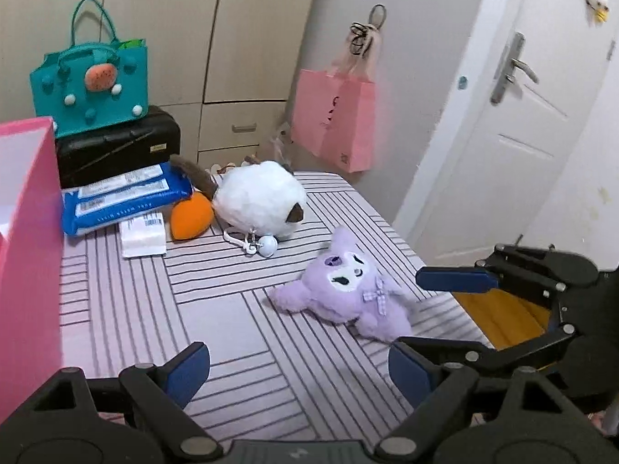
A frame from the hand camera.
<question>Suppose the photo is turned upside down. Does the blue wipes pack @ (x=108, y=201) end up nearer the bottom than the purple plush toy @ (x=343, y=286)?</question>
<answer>yes</answer>
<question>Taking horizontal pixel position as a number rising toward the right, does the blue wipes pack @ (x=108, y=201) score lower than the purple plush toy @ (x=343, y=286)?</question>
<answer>yes</answer>
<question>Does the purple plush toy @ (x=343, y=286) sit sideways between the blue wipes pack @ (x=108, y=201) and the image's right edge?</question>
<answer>yes</answer>
